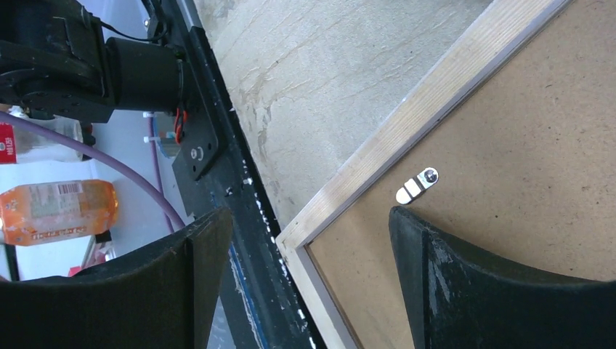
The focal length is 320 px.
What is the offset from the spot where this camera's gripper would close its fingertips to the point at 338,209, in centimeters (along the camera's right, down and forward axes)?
(1.5, 0.1, 2.3)

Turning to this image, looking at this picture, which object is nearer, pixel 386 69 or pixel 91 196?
pixel 386 69

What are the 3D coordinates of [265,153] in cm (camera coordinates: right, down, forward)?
(-3.7, -2.0, 24.4)

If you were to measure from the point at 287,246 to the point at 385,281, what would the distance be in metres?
0.068

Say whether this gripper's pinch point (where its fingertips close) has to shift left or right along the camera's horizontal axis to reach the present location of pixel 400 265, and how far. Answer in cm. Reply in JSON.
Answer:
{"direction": "right", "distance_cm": 3.8}

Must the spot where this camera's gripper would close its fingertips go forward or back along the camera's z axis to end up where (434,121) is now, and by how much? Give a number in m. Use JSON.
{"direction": "back", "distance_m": 0.019}

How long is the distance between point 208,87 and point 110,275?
252 mm

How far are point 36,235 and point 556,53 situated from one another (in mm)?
660

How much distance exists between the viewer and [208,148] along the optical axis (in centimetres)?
28.4

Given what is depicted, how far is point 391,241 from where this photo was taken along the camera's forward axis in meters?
0.150

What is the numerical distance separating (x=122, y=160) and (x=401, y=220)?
52.9 cm

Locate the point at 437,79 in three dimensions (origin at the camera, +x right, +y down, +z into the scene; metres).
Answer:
(0.049, -0.039, 0.124)

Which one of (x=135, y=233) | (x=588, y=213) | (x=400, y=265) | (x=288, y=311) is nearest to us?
(x=588, y=213)

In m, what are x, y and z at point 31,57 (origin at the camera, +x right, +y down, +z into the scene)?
(-0.181, -0.078, 0.200)

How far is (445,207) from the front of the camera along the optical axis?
136 mm

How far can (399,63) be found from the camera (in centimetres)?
15.6

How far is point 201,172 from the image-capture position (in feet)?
0.990

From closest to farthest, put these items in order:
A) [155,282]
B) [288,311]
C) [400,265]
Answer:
[155,282] → [400,265] → [288,311]

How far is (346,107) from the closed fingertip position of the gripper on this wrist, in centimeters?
6.9

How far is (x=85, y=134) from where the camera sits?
25.10 inches

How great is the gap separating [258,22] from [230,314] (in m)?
0.253

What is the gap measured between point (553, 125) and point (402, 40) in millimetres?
78

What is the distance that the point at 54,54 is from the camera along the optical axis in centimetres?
21.1

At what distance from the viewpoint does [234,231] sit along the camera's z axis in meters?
0.280

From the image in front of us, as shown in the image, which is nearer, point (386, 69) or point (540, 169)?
point (540, 169)

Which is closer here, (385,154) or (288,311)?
(385,154)

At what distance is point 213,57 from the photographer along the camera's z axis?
29.6cm
